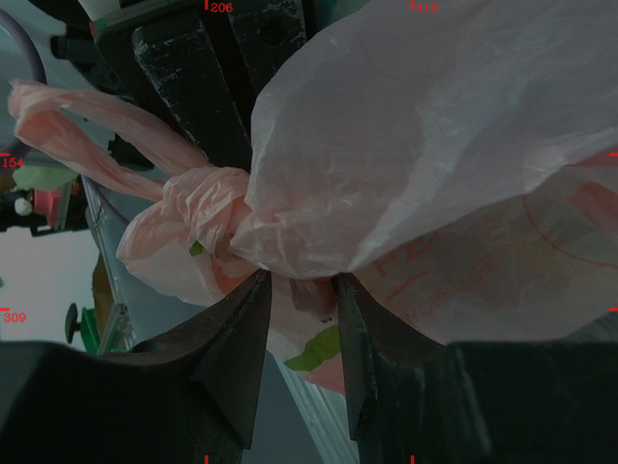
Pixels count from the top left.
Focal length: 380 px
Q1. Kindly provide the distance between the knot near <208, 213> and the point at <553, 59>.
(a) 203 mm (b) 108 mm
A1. (b) 108 mm

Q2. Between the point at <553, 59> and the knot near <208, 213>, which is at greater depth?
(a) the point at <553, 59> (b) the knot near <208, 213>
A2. (b) the knot near <208, 213>

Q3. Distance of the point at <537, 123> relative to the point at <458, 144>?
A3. 21 mm.

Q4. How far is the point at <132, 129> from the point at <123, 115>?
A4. 5 mm.

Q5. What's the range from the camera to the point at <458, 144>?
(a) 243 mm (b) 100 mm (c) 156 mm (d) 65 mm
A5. (b) 100 mm

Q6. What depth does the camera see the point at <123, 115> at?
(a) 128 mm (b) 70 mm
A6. (a) 128 mm

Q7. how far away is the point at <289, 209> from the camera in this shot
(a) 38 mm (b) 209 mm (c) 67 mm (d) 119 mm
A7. (d) 119 mm

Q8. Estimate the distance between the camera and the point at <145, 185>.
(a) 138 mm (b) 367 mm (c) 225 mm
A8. (a) 138 mm

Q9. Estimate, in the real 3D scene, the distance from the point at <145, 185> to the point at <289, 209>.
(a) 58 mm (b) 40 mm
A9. (a) 58 mm

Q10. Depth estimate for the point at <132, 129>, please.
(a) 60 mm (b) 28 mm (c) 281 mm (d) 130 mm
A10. (d) 130 mm

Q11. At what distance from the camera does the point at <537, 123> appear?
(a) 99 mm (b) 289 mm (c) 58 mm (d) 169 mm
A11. (a) 99 mm

